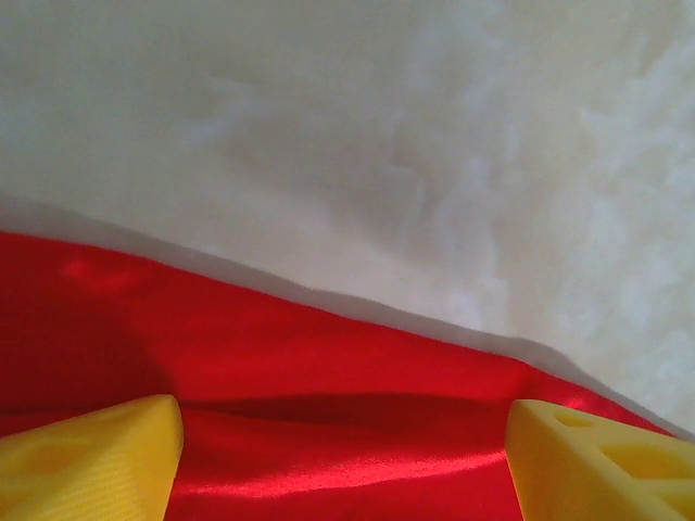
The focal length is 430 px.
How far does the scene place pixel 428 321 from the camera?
12.0 centimetres

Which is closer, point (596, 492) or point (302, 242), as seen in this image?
point (596, 492)

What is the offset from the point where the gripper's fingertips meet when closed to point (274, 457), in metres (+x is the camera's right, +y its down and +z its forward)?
(-0.017, 0.013, 0.009)

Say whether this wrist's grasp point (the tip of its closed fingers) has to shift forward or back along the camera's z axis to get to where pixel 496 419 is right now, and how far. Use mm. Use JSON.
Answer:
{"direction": "forward", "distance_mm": 38}

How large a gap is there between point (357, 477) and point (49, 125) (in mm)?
107

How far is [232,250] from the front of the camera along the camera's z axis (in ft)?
0.303

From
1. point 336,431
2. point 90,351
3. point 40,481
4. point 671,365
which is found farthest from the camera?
point 671,365

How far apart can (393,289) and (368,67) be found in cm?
5.3

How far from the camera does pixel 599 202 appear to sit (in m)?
0.130

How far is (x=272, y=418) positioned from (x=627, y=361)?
0.469 feet

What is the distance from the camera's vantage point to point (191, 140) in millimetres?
82

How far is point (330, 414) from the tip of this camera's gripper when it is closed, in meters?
0.019

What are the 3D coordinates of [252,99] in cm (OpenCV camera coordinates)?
(-1.7, -3.2, 8.4)

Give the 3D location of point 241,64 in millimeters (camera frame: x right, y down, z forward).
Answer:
(-19, -38, 81)

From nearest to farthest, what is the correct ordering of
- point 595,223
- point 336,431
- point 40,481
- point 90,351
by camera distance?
point 40,481
point 90,351
point 336,431
point 595,223

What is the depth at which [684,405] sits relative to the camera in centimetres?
19.7

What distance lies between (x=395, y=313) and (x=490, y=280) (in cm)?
3.1

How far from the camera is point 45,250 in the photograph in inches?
3.02

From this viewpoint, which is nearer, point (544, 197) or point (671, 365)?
point (544, 197)

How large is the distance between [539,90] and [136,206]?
99 mm

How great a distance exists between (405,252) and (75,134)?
0.075 meters

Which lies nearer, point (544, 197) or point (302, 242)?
point (302, 242)

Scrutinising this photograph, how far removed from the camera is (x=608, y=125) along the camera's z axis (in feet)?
0.397

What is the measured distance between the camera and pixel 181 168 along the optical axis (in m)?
0.083

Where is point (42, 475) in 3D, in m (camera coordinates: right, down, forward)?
(-0.044, 0.031, 0.062)

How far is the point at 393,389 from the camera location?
0.117m

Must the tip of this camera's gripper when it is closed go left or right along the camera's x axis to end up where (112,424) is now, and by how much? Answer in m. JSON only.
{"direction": "left", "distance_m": 0.042}
